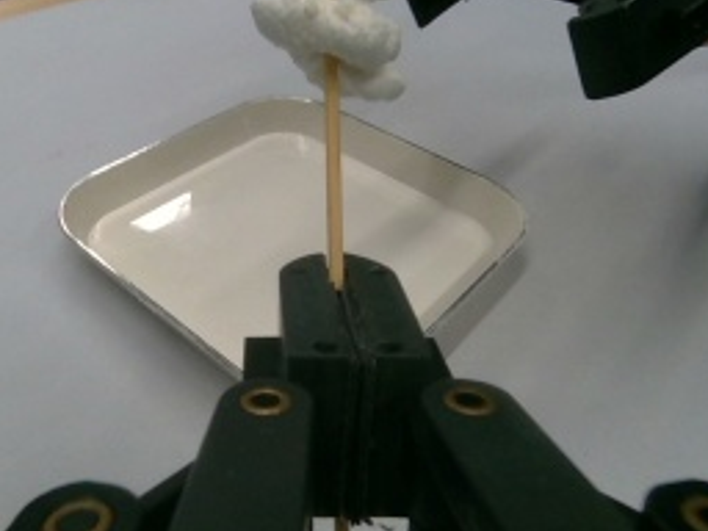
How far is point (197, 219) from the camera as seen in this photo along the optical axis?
0.828ft

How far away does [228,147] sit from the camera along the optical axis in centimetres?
29.3

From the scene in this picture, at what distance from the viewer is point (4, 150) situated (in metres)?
0.275

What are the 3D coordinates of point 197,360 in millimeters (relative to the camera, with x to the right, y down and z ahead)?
(-54, 33, 200)

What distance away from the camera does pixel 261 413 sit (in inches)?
2.68

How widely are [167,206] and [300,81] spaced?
0.148m

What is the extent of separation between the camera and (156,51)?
1.239ft

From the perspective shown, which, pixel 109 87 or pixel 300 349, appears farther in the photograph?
pixel 109 87

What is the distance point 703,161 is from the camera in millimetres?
345

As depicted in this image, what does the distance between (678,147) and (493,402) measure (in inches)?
13.18

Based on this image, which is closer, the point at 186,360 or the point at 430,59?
the point at 186,360

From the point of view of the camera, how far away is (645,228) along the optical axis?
0.293 m

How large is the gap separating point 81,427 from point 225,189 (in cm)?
13.1

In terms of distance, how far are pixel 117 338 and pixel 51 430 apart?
4.0 cm

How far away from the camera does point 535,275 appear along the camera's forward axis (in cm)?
25.9

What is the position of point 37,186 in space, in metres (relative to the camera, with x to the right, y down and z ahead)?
(-0.145, -0.036, 0.259)

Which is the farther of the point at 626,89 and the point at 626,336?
the point at 626,336
